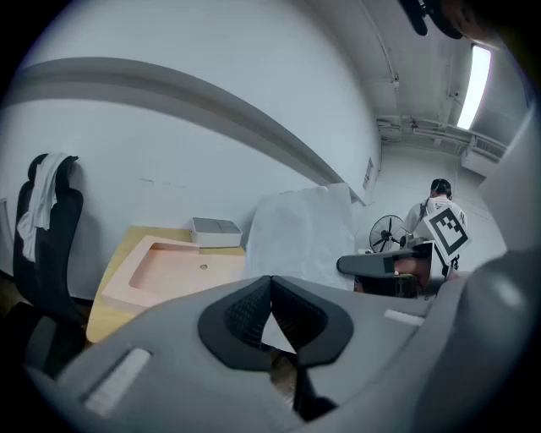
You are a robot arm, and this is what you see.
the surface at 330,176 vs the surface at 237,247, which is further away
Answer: the surface at 330,176
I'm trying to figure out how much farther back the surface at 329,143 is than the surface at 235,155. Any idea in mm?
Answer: 307 millimeters
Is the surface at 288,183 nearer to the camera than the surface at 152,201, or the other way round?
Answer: the surface at 152,201
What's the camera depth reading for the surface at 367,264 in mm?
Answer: 135 millimeters
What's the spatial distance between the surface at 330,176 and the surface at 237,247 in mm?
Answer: 1452 millimeters
